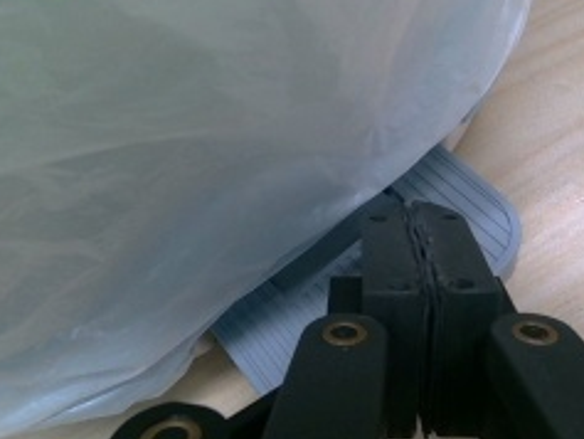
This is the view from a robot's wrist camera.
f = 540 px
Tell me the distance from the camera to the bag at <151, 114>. 56 mm.
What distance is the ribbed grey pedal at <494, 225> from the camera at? 112 mm.
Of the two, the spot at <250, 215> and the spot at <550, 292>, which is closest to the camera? The spot at <250, 215>.
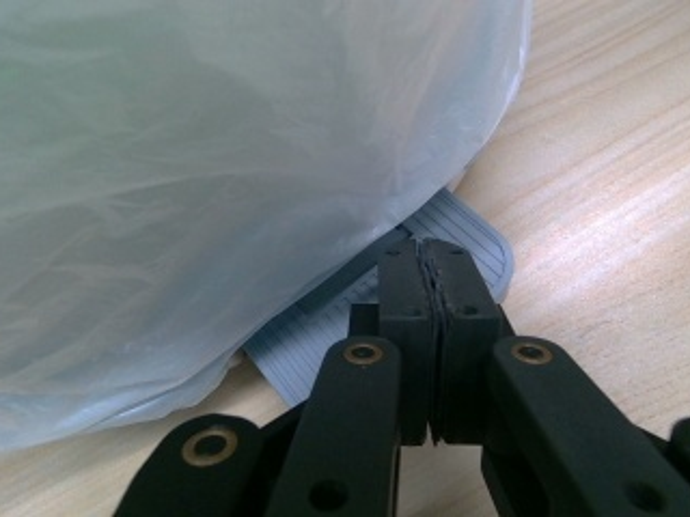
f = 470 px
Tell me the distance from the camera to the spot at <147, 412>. 100 mm.
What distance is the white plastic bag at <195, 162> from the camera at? 56 mm.
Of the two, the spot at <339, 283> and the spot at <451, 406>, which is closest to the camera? The spot at <451, 406>.
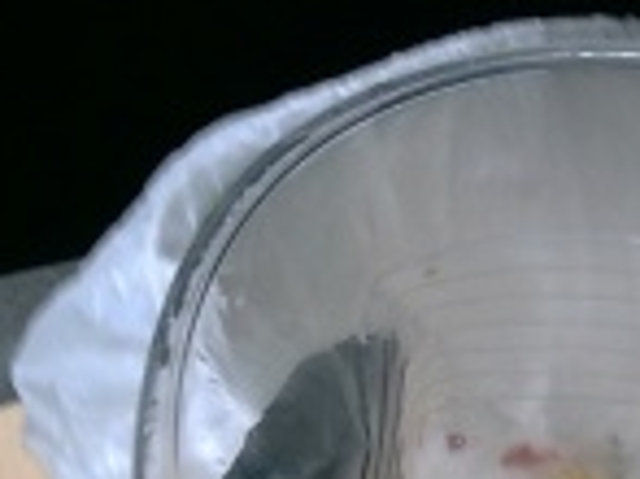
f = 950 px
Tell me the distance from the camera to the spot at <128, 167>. 1341 mm.
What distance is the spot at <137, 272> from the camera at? 247 mm.
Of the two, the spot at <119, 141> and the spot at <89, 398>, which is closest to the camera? The spot at <89, 398>.
